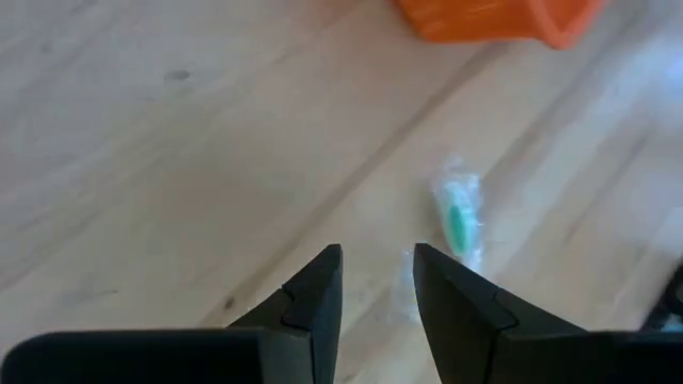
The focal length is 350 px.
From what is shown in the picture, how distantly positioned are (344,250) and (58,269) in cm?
9.0

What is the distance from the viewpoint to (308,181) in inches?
4.96

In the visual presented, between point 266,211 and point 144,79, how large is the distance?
0.06m

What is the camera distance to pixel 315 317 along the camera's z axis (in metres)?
0.06

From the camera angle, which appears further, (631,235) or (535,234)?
(631,235)

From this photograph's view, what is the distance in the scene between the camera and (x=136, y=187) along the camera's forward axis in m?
0.10

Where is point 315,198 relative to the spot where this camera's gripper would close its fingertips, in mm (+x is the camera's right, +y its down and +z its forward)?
(-21, -18, 18)

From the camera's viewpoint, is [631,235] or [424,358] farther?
[631,235]

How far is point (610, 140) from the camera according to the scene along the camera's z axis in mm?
205

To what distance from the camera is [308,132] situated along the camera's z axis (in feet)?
0.41

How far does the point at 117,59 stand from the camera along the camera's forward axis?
0.10 m

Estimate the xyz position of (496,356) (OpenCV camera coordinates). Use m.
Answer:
(0.026, 0.028, 0.059)

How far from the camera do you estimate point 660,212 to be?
0.24 meters

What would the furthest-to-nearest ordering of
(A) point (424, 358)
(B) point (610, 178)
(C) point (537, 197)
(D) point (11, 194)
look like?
(B) point (610, 178) → (C) point (537, 197) → (A) point (424, 358) → (D) point (11, 194)

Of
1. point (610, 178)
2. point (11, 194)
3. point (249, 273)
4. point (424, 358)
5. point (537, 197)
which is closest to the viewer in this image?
point (11, 194)

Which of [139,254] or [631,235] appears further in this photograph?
[631,235]

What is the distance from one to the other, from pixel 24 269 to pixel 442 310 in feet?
0.37

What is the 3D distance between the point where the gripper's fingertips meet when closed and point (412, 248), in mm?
44

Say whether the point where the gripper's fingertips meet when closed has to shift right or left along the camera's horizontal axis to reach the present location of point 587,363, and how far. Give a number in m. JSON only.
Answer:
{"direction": "right", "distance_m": 0.018}

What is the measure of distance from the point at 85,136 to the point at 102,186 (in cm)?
1.5

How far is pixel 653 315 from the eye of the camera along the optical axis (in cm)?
24.4

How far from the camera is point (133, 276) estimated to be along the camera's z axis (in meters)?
0.10

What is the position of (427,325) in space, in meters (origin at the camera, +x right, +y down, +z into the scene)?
(0.022, 0.035, 0.093)

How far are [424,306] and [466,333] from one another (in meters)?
0.03

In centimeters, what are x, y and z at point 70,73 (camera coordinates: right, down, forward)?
(-7.5, -3.4, 9.3)

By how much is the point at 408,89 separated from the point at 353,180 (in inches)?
1.74

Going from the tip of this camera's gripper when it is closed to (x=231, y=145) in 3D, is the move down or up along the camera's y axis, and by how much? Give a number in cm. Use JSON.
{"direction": "up", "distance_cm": 3.5}
